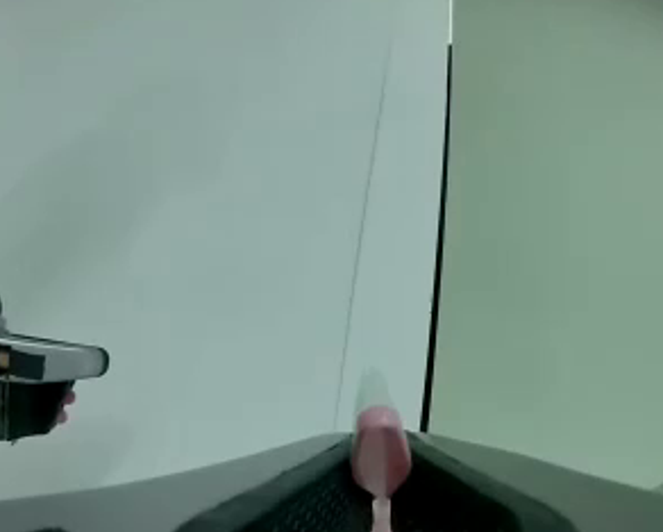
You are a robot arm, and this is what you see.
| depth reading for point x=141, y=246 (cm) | 47 |
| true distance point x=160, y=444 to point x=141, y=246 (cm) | 26 |
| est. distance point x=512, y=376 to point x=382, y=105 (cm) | 48 |
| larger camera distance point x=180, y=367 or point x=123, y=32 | point x=123, y=32 |
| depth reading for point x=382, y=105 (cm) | 47 |
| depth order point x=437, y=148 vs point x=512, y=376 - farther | point x=512, y=376 |
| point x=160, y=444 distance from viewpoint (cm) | 40 |
